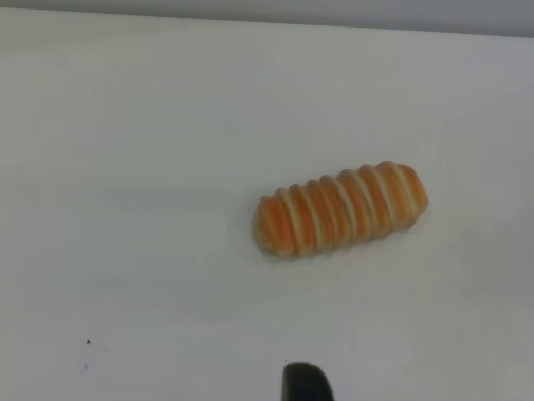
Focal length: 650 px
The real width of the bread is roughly 5.8 centimeters.
